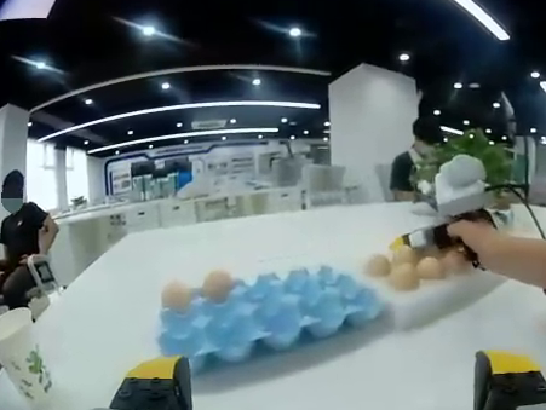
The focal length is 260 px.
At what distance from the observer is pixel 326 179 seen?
125.27 inches

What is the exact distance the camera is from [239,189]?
3300mm

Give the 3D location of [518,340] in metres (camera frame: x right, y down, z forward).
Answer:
(0.247, 0.135, 0.143)

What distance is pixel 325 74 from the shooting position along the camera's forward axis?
396.1 centimetres

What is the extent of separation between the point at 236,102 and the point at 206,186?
272.6 cm

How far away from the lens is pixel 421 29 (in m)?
2.352

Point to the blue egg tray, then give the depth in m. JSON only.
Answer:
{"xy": [269, 318], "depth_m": 0.233}

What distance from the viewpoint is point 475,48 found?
2.303 metres

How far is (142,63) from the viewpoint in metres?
3.030

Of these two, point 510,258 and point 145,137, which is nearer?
point 510,258

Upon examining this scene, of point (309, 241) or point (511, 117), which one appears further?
point (511, 117)

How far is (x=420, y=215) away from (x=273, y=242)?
0.592 m

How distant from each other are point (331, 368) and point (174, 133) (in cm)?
598.2

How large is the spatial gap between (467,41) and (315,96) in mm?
3259

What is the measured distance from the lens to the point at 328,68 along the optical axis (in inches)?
148.28

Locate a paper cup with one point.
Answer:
(22, 356)

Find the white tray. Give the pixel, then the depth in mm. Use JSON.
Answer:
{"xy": [444, 293], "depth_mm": 241}

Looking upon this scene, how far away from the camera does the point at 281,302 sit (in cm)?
24.9

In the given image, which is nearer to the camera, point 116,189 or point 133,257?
point 133,257

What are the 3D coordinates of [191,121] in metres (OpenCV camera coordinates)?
(-1.887, -1.891, 5.422)
